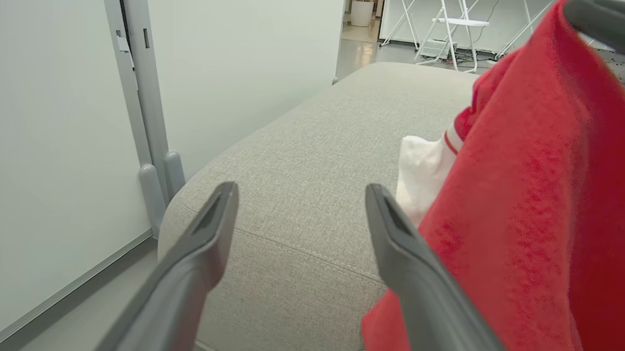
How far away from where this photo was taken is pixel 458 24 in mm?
3134

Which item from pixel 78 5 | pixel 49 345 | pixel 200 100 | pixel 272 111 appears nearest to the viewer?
pixel 78 5

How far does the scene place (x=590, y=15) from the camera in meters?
0.11

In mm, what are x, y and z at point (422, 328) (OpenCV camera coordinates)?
(23, 32, 67)

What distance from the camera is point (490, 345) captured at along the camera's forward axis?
2.29 inches

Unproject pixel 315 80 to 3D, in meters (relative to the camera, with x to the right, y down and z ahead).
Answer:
(0.014, -0.371, 1.244)

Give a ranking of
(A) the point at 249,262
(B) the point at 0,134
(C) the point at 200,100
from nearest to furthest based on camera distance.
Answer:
(A) the point at 249,262, (B) the point at 0,134, (C) the point at 200,100

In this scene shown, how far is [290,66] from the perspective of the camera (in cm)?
104.5

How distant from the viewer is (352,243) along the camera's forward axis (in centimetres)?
33.8

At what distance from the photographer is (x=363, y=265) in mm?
325

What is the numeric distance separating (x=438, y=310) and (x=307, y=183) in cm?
34.3

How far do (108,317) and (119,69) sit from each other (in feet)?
1.53

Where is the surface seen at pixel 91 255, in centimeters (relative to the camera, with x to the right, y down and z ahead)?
(-42.4, 15.4, 58.0)

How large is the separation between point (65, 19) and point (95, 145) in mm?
203

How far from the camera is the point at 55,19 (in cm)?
42.5

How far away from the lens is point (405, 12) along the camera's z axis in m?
3.71

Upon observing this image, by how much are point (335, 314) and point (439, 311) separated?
0.28 m

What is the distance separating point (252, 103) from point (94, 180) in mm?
486

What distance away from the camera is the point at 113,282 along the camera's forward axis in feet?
2.13

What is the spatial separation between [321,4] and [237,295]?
41.39 inches

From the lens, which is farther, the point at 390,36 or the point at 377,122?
the point at 390,36

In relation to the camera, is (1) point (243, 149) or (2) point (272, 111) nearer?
(1) point (243, 149)

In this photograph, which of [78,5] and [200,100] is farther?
[200,100]
